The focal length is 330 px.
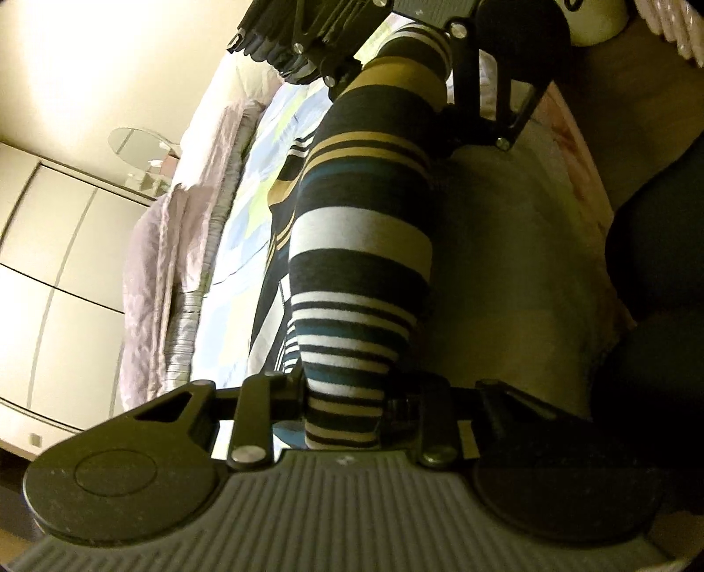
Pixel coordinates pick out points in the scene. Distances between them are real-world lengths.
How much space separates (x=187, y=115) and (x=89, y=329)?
1494 millimetres

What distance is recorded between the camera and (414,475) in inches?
2.16

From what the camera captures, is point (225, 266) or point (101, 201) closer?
point (225, 266)

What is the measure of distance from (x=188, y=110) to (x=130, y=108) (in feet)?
1.37

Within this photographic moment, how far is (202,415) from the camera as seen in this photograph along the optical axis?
0.08 metres

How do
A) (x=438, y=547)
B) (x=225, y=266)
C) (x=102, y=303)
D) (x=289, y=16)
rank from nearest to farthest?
(x=438, y=547)
(x=289, y=16)
(x=225, y=266)
(x=102, y=303)

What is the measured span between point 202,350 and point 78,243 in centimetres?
187.4

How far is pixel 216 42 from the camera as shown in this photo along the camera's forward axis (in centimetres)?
102.7

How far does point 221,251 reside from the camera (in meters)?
0.91

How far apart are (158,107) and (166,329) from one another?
1.34 metres

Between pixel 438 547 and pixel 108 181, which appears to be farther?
pixel 108 181

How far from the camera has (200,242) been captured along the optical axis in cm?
89.0

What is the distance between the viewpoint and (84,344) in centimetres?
161.8

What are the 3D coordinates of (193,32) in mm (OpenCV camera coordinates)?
(-661, -1069, 966)

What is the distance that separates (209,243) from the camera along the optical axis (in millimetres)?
911

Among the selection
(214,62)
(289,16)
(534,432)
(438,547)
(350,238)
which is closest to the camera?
(438,547)

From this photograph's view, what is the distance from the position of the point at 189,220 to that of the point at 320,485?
99.3cm

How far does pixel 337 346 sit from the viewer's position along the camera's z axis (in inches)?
3.73

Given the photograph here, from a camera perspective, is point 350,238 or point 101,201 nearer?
point 350,238

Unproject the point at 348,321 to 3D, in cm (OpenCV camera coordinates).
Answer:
(0.0, 1.0, 9.3)

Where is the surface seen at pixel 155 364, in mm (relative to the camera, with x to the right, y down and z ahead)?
(-524, 216, 762)

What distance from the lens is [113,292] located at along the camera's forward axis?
5.985 feet

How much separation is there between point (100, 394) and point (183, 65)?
1994 mm
